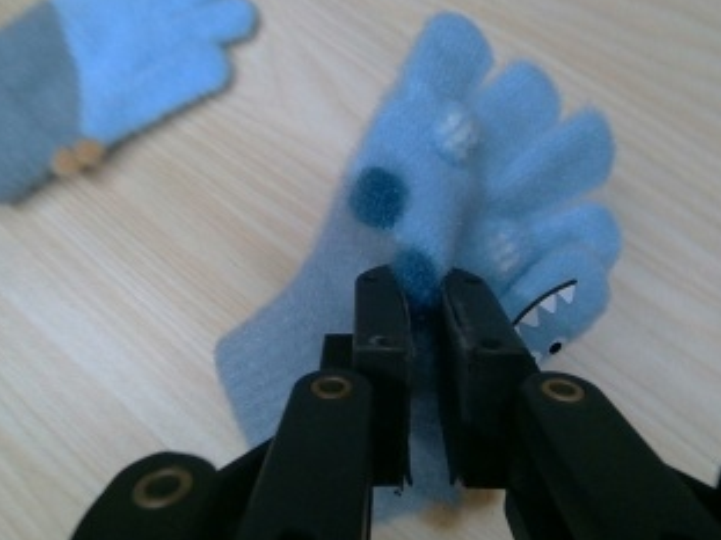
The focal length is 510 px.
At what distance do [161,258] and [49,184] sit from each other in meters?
0.058

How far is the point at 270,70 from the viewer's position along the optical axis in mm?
208

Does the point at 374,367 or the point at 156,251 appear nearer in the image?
the point at 374,367

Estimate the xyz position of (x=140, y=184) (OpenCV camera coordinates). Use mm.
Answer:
(-87, -34, 200)

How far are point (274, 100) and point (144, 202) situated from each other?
66 millimetres

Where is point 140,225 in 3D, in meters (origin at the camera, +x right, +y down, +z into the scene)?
(-0.086, -0.017, 0.197)

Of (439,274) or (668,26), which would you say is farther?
(668,26)

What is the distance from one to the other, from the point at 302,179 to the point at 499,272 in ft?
0.394

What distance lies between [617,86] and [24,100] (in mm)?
233

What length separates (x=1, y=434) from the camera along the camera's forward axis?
182mm

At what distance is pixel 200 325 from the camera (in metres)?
0.187

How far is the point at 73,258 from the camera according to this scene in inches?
7.68

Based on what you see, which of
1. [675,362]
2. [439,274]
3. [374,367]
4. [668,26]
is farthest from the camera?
[668,26]

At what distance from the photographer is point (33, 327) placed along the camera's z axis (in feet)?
0.624

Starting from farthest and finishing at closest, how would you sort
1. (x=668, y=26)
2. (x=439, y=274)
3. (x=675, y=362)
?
1. (x=668, y=26)
2. (x=675, y=362)
3. (x=439, y=274)

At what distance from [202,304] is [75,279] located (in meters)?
0.051

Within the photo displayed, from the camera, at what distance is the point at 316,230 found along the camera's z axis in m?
0.192

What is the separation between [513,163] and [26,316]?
18.7 centimetres

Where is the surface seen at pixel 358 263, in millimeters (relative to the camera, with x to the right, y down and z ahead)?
(0, -1, 94)

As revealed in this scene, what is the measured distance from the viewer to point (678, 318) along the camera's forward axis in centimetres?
17.9

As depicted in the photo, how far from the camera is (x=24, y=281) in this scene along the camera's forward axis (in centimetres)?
19.4

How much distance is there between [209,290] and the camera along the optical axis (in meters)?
0.190

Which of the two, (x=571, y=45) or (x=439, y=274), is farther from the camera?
(x=571, y=45)
